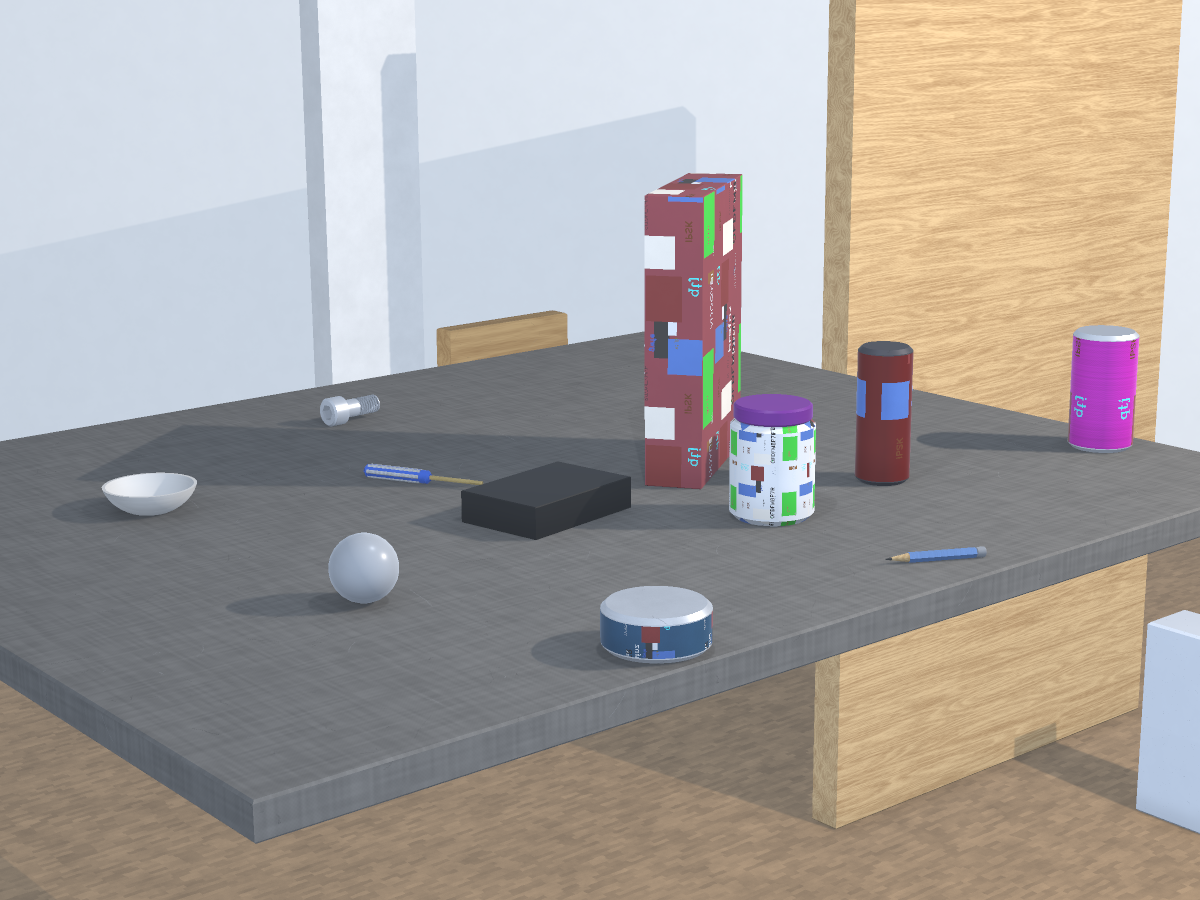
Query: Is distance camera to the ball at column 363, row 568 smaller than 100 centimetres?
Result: no
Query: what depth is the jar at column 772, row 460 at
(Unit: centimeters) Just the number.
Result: 184
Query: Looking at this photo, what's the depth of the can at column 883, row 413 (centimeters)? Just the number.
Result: 197
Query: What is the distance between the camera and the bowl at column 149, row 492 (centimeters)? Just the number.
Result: 195
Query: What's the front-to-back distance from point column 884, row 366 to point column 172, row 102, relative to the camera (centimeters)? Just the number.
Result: 329
